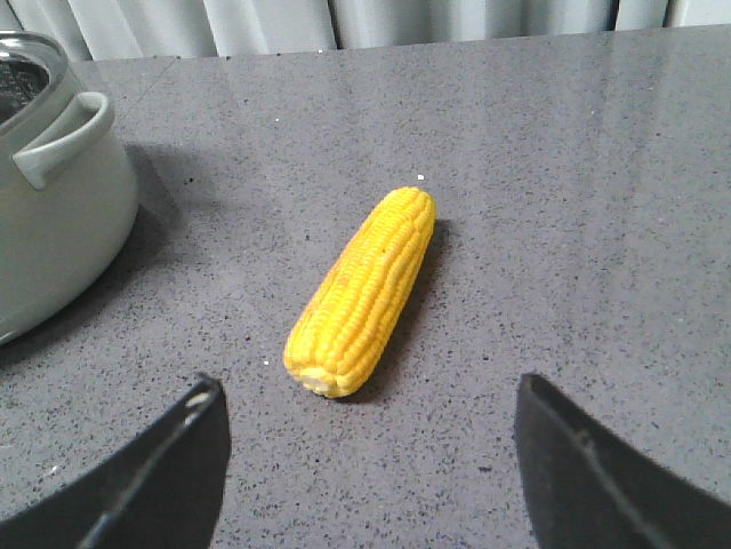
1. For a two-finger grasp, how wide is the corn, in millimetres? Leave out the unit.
48
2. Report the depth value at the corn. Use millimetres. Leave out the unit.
291
